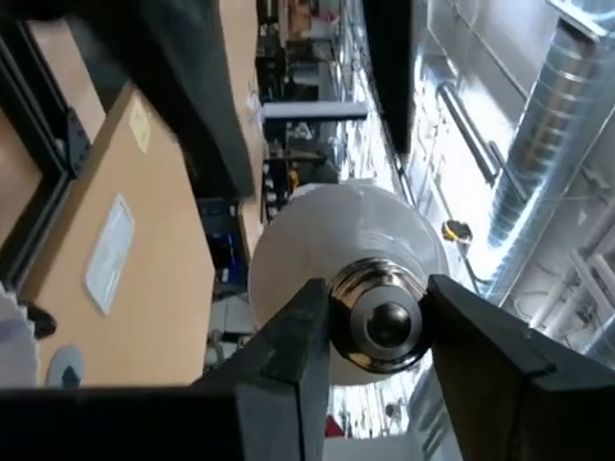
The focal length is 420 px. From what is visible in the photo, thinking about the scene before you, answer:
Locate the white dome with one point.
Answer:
(336, 250)

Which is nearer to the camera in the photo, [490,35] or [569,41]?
[569,41]

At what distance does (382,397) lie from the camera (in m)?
4.310

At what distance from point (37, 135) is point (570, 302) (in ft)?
10.498

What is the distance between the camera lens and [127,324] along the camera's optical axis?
27.00 inches

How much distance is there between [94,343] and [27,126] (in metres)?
0.299

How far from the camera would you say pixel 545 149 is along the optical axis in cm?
267.0

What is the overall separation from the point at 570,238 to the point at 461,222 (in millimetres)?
1084

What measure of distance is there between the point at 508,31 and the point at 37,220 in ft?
12.583

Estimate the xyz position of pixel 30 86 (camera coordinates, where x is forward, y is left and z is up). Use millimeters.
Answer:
(430, 276, 144)

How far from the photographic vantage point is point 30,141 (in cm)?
43.4

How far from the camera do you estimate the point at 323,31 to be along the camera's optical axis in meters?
4.374

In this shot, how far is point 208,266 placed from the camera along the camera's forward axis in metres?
1.298

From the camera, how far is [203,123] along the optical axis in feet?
0.298

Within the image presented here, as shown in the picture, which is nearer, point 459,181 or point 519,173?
point 519,173

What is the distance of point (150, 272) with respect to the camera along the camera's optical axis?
79.7 centimetres

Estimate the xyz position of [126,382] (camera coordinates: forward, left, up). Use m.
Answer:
(0.676, 0.287, -0.242)

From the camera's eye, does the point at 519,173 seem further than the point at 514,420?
Yes
